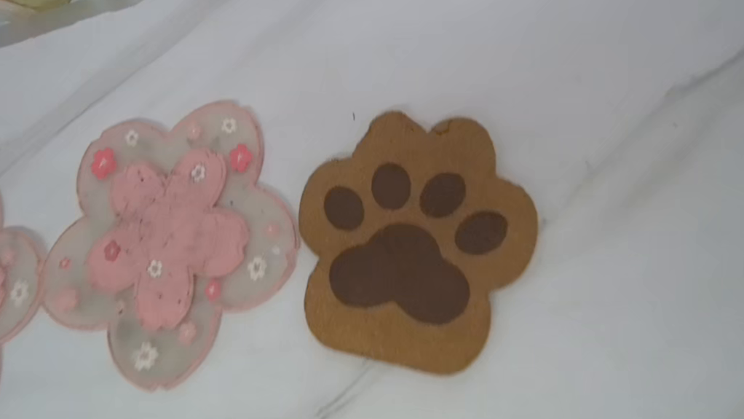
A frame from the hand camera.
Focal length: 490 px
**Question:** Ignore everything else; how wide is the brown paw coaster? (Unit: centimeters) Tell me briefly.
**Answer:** Somewhere near 11.6 cm.

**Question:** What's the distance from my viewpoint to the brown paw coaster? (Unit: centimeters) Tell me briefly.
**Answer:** 23.9 cm from the camera.

